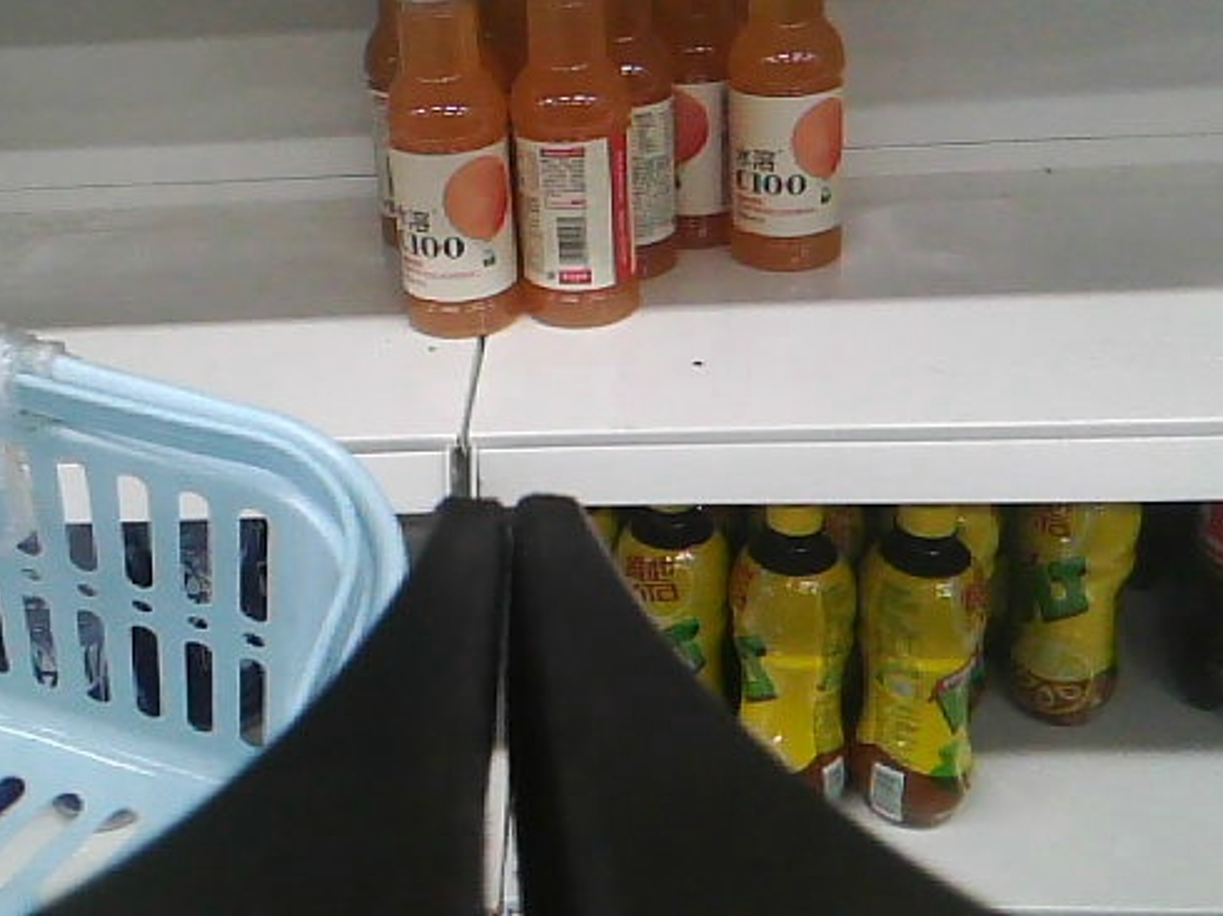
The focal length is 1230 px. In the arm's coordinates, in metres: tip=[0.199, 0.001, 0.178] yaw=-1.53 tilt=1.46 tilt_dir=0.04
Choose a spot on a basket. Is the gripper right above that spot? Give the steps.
Basket: pixel (31, 590)
Spot straight below the gripper: below the image
Error right in the image ≈ -0.145 m
Error up in the image ≈ 0.194 m
Image right, in the arm's axes = (cos(yaw), sin(yaw)) = (cos(-1.53), sin(-1.53)) = (0.041, -0.999)
Image up, in the arm's axes = (-sin(yaw), cos(yaw)) = (0.999, 0.041)
Move = error right * image right + error up * image up = -0.145 * (0.041, -0.999) + 0.194 * (0.999, 0.041) = (0.188, 0.153) m
New position = tip + move = (0.199, 0.001) + (0.188, 0.153) = (0.387, 0.154) m
Length of the move = sqrt(0.188^2 + 0.153^2) = 0.242 m
Lined up (within 0.02 m)? 0.242 >= 0.02, so no
